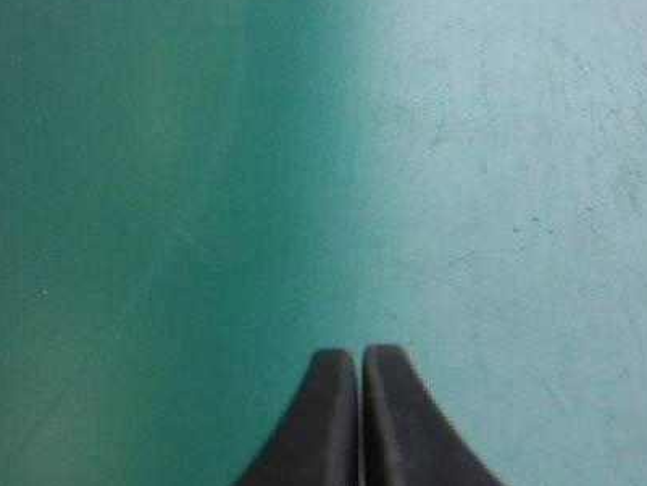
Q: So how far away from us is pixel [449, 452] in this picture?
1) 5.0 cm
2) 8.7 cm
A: 2)
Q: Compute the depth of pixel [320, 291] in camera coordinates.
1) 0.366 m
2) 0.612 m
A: 1)
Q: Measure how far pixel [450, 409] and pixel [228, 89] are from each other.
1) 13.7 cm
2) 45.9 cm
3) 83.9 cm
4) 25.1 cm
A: 4)
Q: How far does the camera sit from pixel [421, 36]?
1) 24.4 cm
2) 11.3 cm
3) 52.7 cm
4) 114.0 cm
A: 3)
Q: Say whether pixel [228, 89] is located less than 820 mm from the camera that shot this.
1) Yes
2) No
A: 1)
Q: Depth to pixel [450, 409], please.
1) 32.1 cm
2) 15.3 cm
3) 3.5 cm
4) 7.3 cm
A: 1)
